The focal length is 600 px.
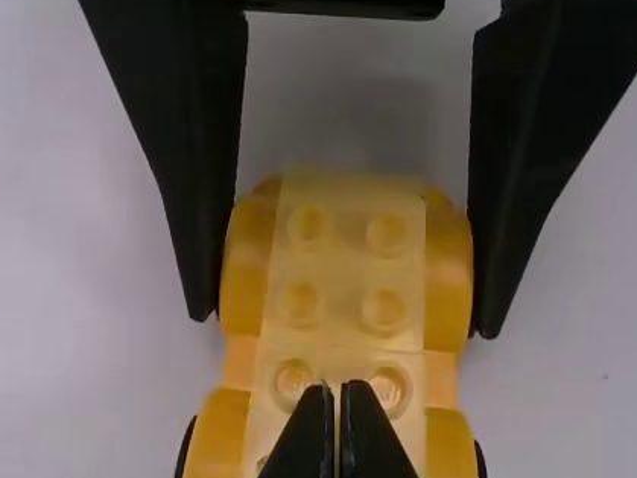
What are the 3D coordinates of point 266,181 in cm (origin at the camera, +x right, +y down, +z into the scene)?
(-1.2, -1.4, 14.0)

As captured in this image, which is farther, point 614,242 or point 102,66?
point 102,66

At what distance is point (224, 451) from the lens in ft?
0.386

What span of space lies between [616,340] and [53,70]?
0.612 ft

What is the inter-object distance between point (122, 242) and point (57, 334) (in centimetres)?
2.9

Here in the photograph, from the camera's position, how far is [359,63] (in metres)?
0.192

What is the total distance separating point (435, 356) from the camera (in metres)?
0.132

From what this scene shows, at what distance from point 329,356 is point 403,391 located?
1.6cm

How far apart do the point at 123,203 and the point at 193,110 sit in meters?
0.071

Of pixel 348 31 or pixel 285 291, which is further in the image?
pixel 348 31

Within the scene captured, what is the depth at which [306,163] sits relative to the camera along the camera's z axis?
0.580 ft

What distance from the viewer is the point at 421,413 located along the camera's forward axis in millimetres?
117

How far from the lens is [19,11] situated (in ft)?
0.661

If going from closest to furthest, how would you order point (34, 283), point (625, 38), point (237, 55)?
point (625, 38) < point (237, 55) < point (34, 283)

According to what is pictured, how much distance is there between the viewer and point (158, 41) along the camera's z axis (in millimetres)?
102

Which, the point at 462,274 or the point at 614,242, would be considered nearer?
the point at 462,274

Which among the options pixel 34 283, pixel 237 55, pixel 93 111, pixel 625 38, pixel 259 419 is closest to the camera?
pixel 625 38

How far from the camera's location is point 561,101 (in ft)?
0.335

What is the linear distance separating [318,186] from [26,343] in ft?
0.289

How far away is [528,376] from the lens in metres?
0.151

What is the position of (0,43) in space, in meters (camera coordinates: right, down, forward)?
(-0.107, -0.066, 0.196)

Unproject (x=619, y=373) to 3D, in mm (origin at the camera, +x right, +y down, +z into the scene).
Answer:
(77, 34, 151)

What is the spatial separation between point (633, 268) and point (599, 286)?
0.012 m
